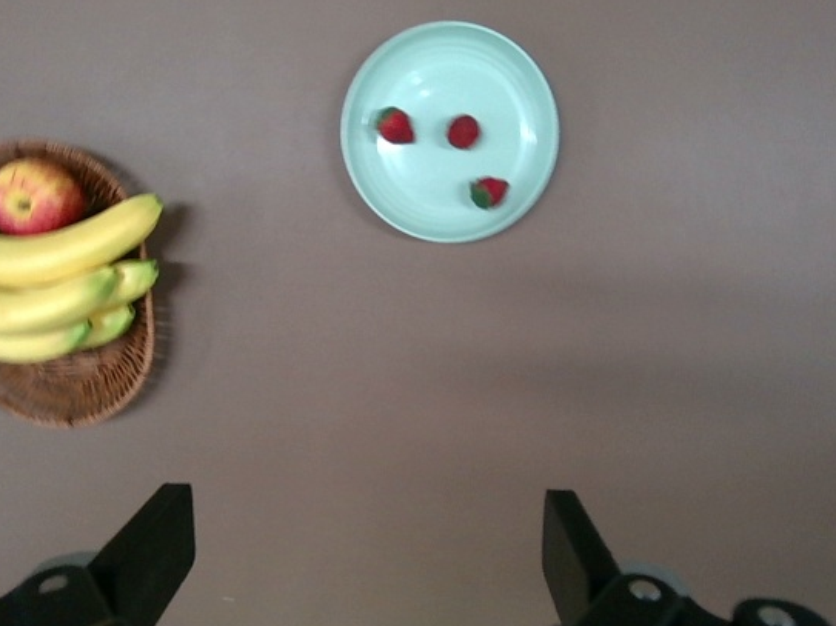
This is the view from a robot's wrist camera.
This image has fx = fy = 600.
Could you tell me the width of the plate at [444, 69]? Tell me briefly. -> About 20.1 cm, judging by the image.
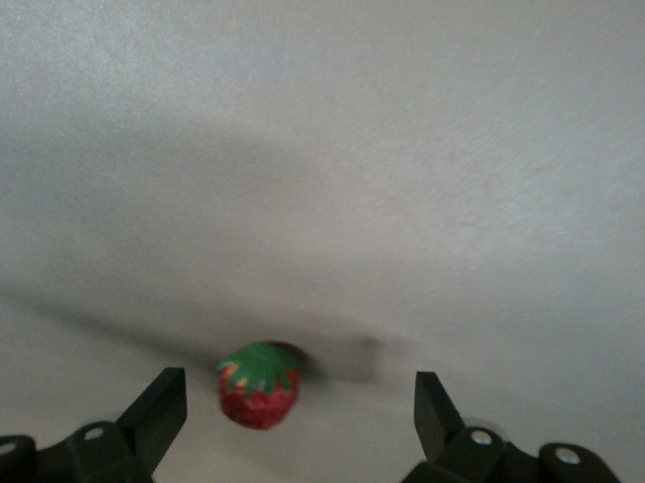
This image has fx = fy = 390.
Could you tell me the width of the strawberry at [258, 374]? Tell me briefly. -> About 2.9 cm, judging by the image.
